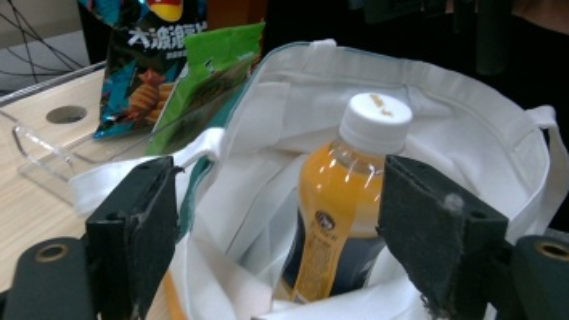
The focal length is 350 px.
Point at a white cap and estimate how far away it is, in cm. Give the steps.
Pixel: (376, 118)
Edges: (345, 114), (406, 133)
Size in the image = sqrt((406 - 345)^2 + (133 - 114)^2) = 64 px
Real size: about 2.8 cm
Distance = focal length * real size / size in the image = 350 * 2.8 / 64 = 15.3 cm
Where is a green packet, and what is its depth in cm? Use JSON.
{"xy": [222, 50], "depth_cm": 30.5}
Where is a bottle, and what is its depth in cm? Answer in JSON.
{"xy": [338, 243], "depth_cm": 17.9}
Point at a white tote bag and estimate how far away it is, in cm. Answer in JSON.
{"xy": [476, 135], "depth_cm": 31.6}
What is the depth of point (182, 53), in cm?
37.0
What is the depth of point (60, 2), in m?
1.552
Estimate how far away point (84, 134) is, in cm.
42.1
